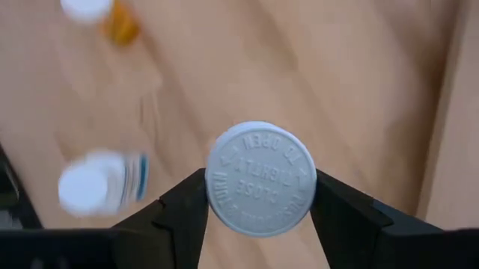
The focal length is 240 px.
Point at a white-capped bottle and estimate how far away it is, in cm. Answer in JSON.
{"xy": [102, 183], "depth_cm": 18.6}
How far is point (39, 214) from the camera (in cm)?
26.8
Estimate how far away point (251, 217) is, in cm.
9.0
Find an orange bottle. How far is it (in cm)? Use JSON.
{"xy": [107, 13], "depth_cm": 21.6}
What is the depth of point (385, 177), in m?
0.262
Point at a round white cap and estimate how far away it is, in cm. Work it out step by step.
Location: (260, 175)
Endpoints: (260, 122), (260, 236)
Size in the image = 236 - 122 = 114 px
Real size ≈ 4.3 cm
Distance = focal length × real size / size in the image = 240 × 4.3 / 114 = 9.1 cm
